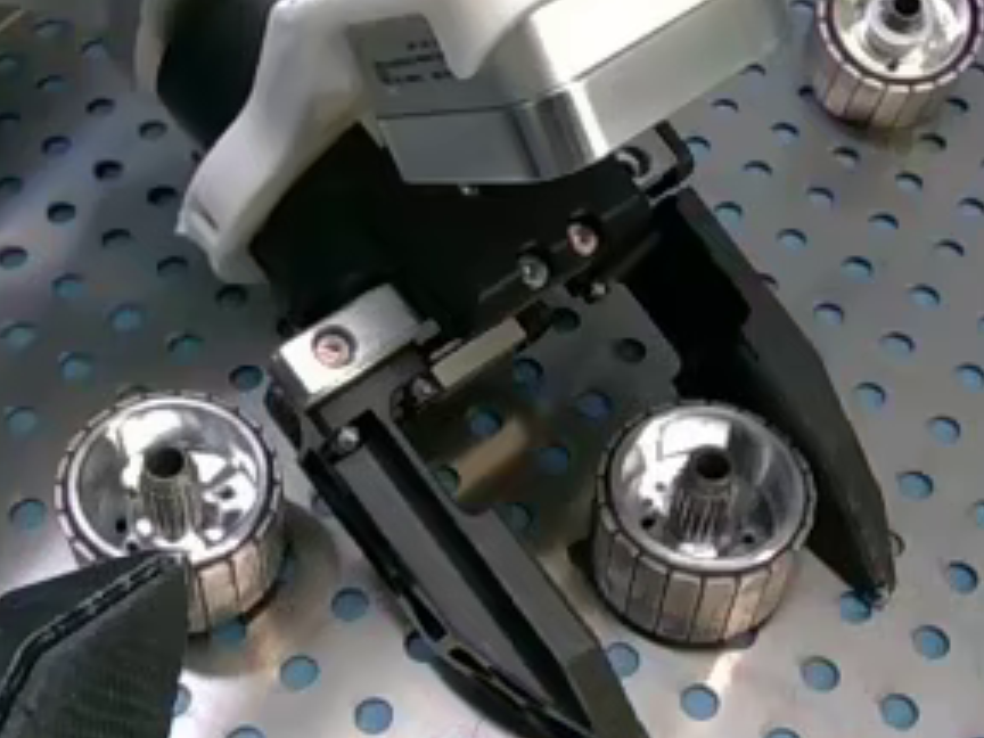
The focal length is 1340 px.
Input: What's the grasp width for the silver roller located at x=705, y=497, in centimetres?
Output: 3.4 centimetres
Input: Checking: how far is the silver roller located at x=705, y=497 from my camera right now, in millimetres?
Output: 219 millimetres
